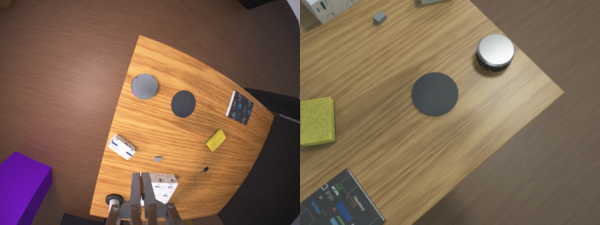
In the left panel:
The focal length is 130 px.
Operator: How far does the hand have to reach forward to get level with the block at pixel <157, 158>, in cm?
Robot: 32.7 centimetres
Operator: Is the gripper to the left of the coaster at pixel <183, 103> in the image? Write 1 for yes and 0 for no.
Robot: 1
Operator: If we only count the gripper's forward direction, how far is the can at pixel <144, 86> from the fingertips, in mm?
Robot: 302 millimetres
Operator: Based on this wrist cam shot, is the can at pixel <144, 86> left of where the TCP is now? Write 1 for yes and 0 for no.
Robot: 0
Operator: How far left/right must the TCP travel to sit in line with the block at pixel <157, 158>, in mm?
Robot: Right by 93 millimetres
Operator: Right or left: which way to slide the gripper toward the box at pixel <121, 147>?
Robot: Left
